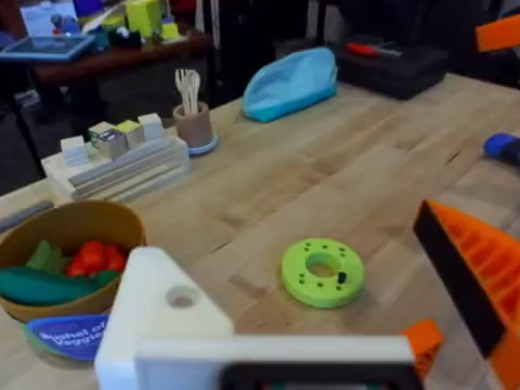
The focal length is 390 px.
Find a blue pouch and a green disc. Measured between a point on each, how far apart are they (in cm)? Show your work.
Blue pouch: pixel (293, 82), depth ≈ 75.2 cm
Green disc: pixel (328, 291), depth ≈ 40.1 cm
Gap in the image plane ≈ 31.6 cm
Depth gap = 75.2 − 40.1 = 35.1 cm
Straight-line distance = √(gap in the image plane² + depth gap²) = √(31.6² + 35.1²) = 47.2 cm
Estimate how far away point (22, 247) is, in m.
0.384
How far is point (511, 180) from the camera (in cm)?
56.6
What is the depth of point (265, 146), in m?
0.672
